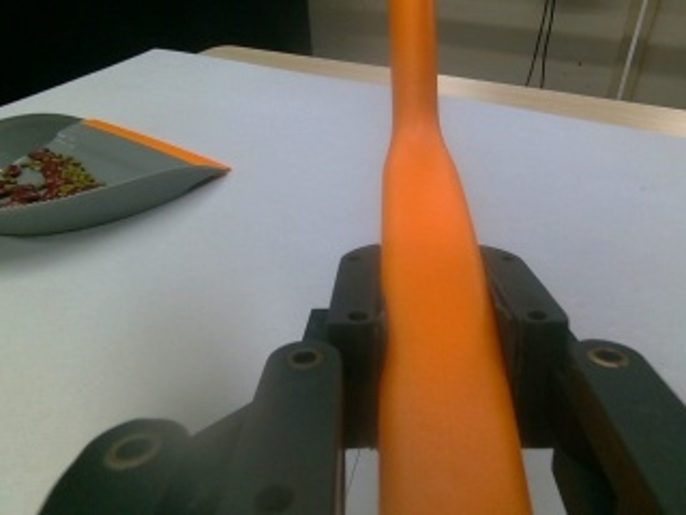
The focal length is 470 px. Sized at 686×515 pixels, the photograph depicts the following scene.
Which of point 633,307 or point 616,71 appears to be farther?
point 616,71

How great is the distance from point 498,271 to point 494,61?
143.3 centimetres

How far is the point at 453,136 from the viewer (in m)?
0.343

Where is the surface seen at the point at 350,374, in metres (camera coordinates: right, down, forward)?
(0.001, 0.020, 0.079)

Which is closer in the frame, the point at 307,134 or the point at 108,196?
the point at 108,196

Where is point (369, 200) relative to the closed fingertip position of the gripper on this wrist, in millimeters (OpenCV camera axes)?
(-2, -42, 180)

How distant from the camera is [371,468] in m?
0.162

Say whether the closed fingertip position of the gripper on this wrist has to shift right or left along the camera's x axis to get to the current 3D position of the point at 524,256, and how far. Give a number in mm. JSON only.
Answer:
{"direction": "right", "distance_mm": 75}

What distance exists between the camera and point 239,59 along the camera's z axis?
0.608m

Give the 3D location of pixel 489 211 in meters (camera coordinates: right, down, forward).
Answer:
(0.087, -0.027, 0.267)

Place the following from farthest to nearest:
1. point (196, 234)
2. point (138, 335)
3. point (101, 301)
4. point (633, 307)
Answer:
point (196, 234) > point (101, 301) > point (138, 335) > point (633, 307)

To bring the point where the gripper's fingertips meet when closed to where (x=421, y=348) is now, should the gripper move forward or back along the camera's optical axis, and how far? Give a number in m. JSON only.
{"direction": "back", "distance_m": 0.030}

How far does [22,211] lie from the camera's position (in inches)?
11.43

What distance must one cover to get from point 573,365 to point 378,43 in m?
1.591

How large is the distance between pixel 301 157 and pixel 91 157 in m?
0.160

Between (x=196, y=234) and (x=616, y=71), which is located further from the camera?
(x=616, y=71)

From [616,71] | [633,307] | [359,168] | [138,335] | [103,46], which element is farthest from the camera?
[616,71]

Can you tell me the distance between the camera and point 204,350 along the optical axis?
0.697ft

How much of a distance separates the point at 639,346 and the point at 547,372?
0.143m

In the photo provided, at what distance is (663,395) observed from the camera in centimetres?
5.7

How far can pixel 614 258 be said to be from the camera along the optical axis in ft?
0.739

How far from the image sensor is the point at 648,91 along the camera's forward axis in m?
1.194

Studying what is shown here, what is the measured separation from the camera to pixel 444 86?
46.9cm

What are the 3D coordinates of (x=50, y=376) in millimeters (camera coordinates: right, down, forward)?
(-126, 52, 213)

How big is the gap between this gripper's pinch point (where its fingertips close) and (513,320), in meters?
0.036

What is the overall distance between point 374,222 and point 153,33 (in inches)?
34.15

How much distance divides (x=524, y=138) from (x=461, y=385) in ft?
0.980
